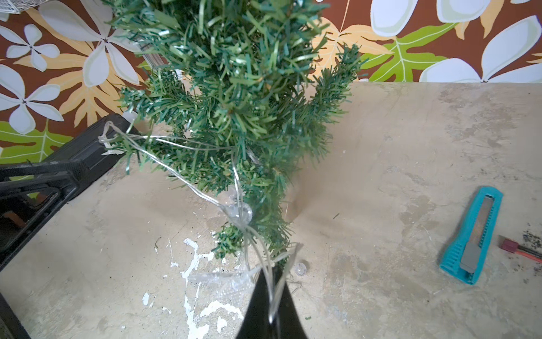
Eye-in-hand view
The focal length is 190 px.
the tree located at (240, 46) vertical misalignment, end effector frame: Up: 9.7 cm
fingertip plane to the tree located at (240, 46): 5.7 cm
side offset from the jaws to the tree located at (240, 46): Left: 1.7 cm
